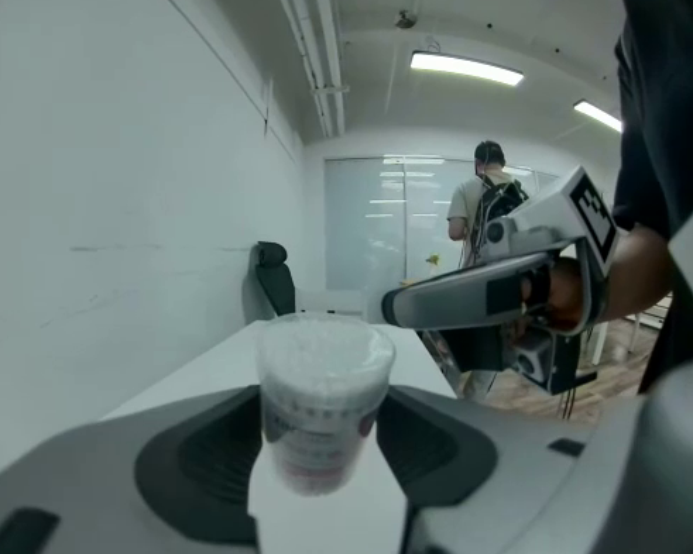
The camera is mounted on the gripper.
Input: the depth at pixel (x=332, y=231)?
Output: 271.5 cm
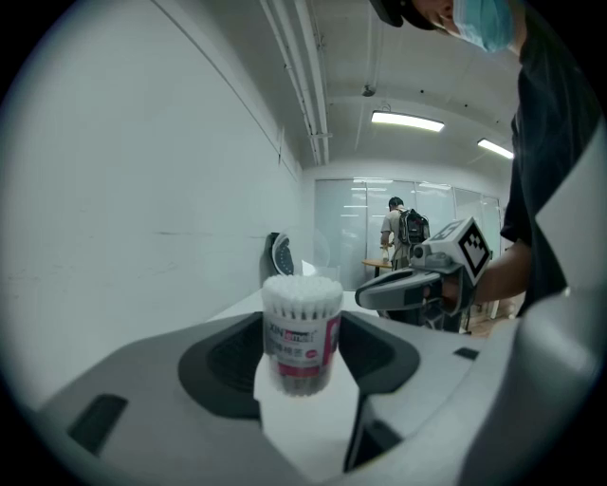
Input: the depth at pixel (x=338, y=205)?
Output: 273.2 cm
